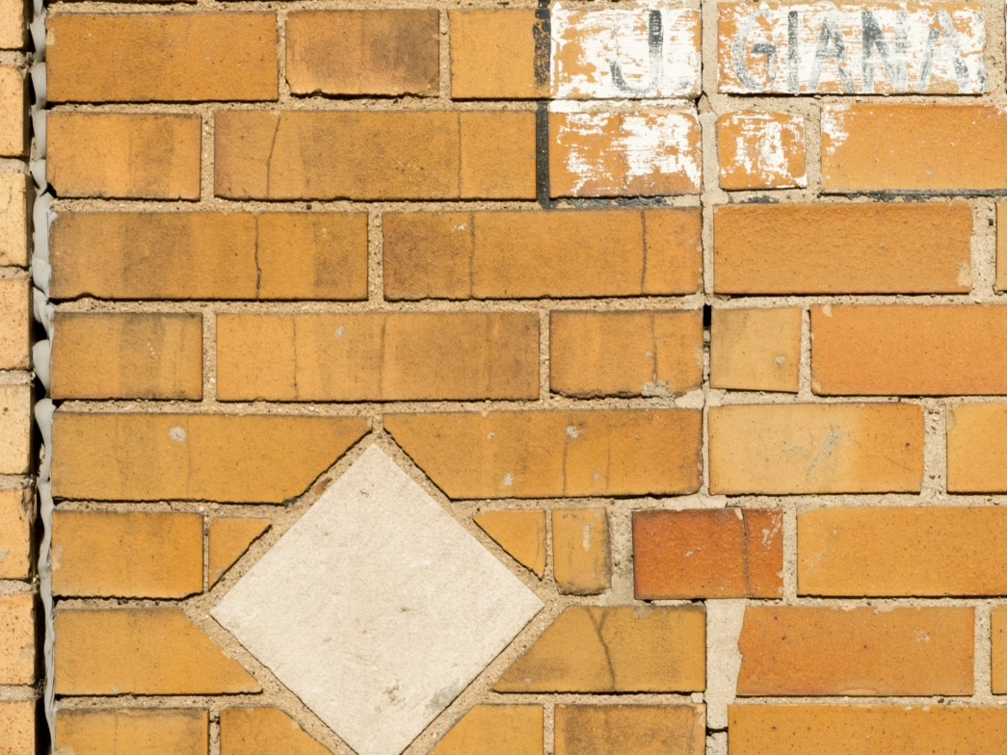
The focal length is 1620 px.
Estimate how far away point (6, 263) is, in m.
1.007
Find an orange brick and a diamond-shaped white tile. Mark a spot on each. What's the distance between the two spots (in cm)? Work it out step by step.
Orange brick: pixel (885, 749), depth: about 103.9 cm
Diamond-shaped white tile: pixel (378, 609), depth: about 103.1 cm
Difference in the image plane: about 33.6 cm
Depth difference = 103.9 - 103.1 = 0.8 cm
Distance = sqrt(difference in the image plane^2 + depth difference^2) = sqrt(33.6^2 + 0.8^2) = 33.6 cm
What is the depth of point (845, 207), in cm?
102.4
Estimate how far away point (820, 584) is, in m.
1.034
